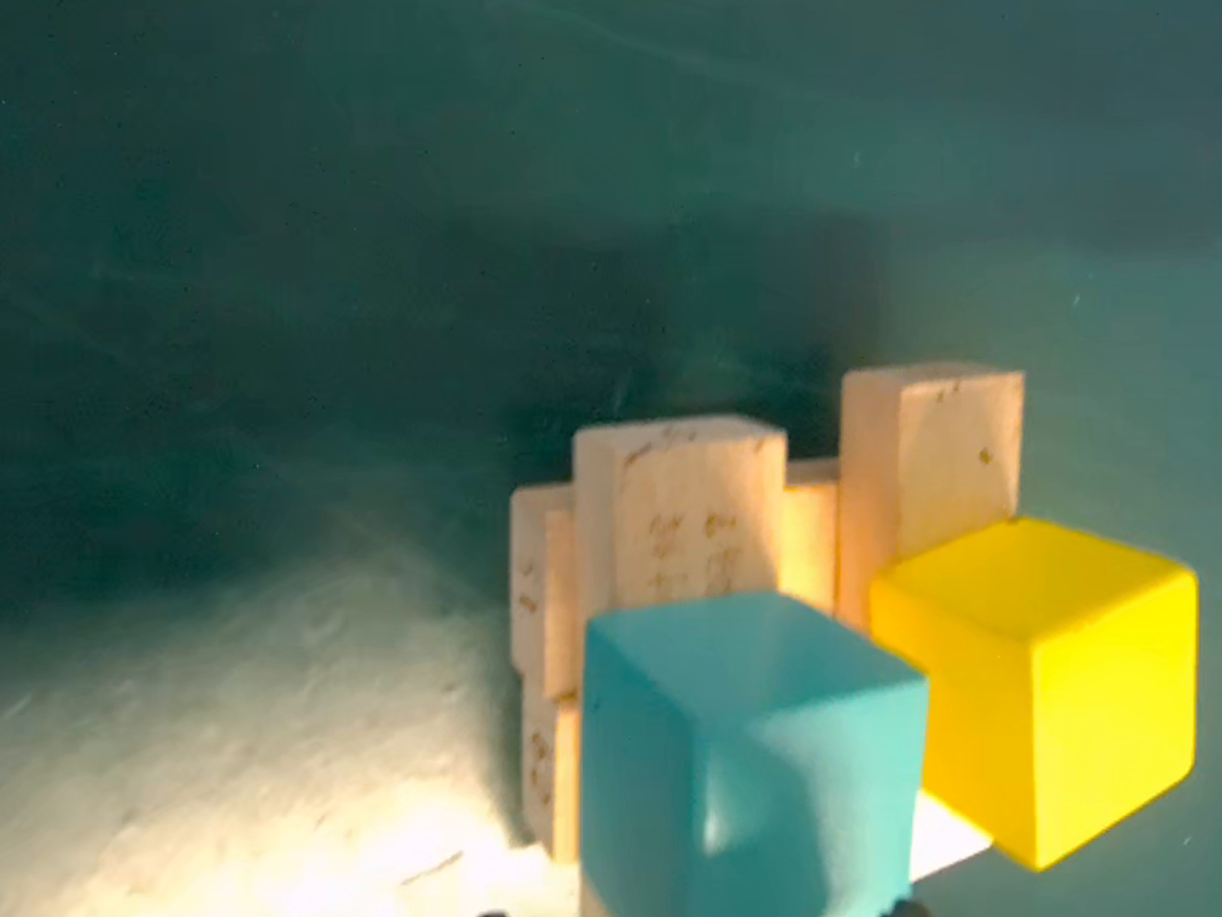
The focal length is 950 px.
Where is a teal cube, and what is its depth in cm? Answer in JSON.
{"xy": [756, 721], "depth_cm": 9.7}
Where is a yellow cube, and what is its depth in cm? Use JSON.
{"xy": [1040, 620], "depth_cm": 12.0}
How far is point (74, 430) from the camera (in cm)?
11.0
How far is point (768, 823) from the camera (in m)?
0.098
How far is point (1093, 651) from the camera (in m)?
0.121
